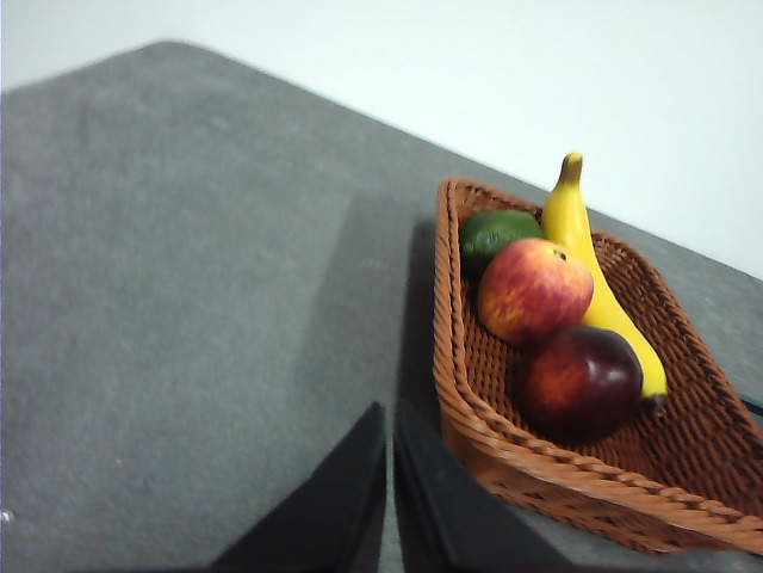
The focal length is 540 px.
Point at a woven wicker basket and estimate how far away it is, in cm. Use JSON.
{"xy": [562, 484], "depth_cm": 22.0}
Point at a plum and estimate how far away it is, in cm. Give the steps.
Pixel: (581, 381)
Endpoints: (533, 423), (628, 345)
Apparent size = sqrt((628 - 533)^2 + (423 - 345)^2) = 123 px
Real size: about 6.6 cm
Distance = focal length * real size / apparent size = 540 * 6.6 / 123 = 29.0 cm
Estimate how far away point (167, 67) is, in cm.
56.5
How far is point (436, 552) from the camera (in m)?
0.073
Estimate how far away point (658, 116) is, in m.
0.682
